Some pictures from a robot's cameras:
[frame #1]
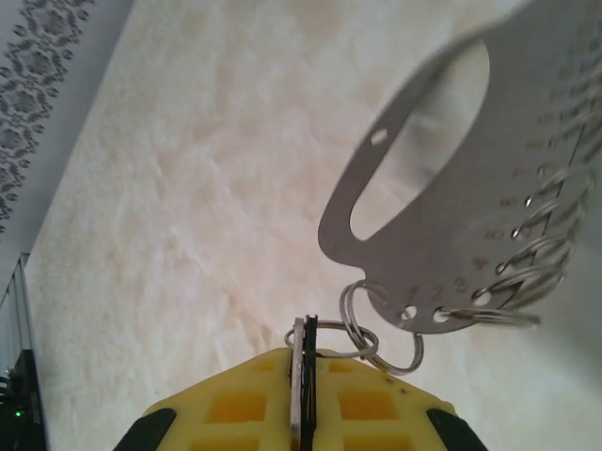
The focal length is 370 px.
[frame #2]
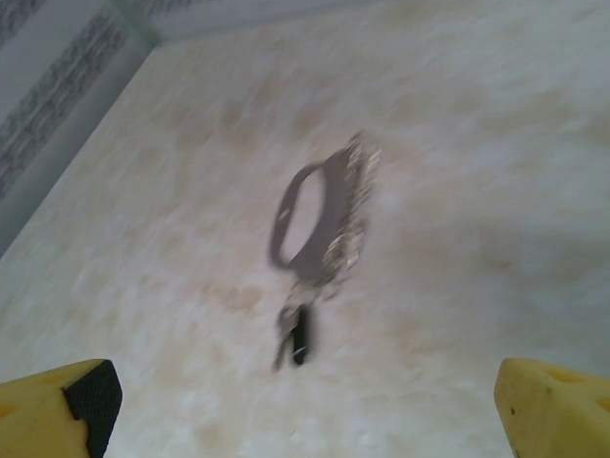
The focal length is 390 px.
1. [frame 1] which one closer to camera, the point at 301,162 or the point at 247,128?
The point at 301,162, I think.
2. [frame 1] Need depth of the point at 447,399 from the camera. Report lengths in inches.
I'd estimate 5.4 inches.
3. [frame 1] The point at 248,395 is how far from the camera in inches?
Somewhere near 2.8 inches.
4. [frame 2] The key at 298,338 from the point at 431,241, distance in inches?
~5.1 inches
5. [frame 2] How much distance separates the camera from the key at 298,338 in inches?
Looks like 12.2 inches.
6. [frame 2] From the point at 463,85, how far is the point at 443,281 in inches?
They're about 8.0 inches apart.
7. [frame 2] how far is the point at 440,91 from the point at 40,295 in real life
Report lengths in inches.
Estimated: 22.0 inches.
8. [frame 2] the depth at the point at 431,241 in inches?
12.0 inches or so.
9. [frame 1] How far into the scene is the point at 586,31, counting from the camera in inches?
Close to 5.1 inches.
